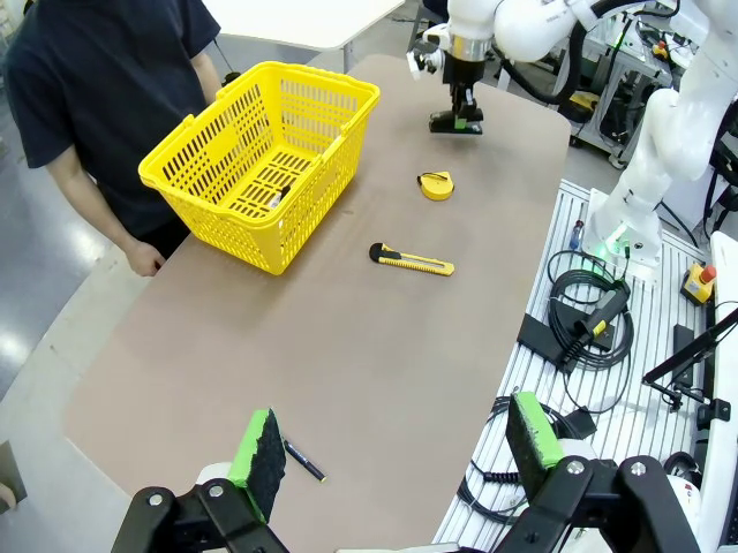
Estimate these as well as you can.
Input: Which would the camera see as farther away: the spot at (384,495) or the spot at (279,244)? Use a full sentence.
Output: Given the spot at (384,495) and the spot at (279,244), the farther one from the lens is the spot at (279,244).
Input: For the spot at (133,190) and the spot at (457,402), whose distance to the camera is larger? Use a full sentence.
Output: Between the spot at (133,190) and the spot at (457,402), the greater distance from the camera belongs to the spot at (133,190).
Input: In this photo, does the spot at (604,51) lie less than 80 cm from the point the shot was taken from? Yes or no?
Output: No
